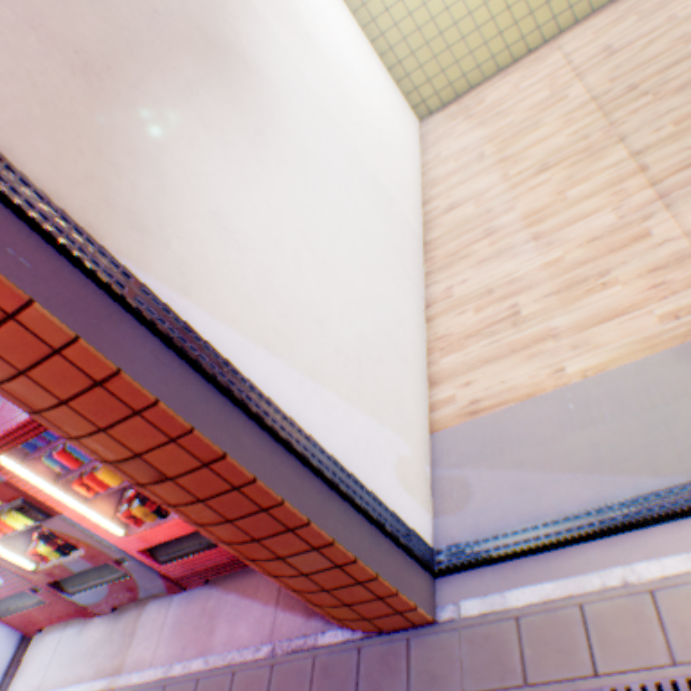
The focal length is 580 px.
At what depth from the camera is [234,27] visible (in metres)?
4.34

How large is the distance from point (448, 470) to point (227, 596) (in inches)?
79.5

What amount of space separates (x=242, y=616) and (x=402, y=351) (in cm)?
230

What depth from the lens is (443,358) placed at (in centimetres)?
487

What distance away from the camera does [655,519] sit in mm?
2972

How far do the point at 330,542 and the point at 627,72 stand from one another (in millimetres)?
5999

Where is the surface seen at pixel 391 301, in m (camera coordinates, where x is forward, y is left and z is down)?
(4.83, -0.39, -0.38)

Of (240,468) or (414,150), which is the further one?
(414,150)

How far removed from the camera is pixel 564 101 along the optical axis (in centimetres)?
654

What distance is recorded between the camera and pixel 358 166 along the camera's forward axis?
18.2ft

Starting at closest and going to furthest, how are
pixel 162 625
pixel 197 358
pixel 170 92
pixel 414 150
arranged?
pixel 197 358 → pixel 170 92 → pixel 162 625 → pixel 414 150

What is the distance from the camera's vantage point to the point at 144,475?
2.65 metres

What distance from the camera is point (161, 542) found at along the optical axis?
4495 mm

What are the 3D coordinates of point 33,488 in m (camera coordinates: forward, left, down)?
(4.01, 2.14, 0.97)

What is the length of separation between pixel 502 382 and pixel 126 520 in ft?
10.0

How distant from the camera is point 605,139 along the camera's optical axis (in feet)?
18.2

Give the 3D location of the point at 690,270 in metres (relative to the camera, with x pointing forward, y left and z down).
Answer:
(3.91, -2.36, -0.52)

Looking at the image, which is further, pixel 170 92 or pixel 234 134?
pixel 234 134

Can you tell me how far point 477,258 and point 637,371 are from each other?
7.28 feet

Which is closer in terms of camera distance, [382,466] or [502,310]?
[382,466]

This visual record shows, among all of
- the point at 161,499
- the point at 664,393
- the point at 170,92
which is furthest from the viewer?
the point at 664,393

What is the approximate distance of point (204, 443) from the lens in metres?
2.42

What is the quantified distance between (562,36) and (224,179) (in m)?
6.69
